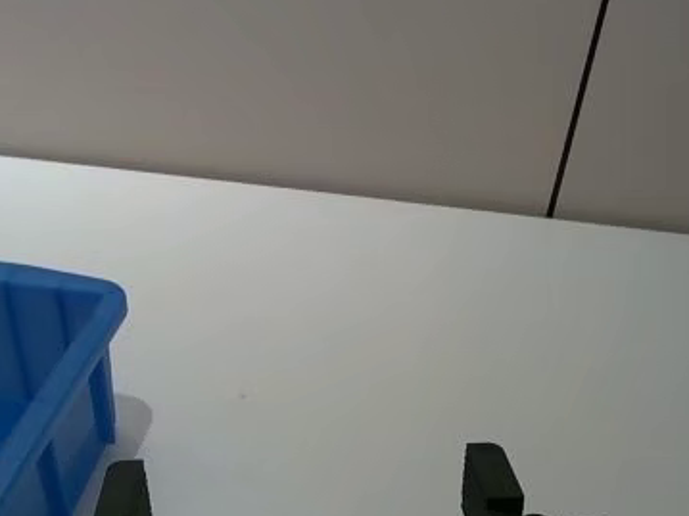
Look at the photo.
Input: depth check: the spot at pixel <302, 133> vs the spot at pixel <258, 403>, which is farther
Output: The spot at pixel <302, 133>
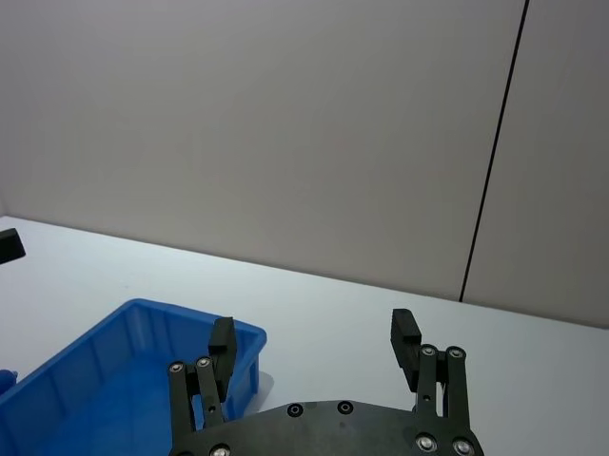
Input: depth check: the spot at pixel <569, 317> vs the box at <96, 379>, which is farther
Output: The spot at pixel <569, 317>
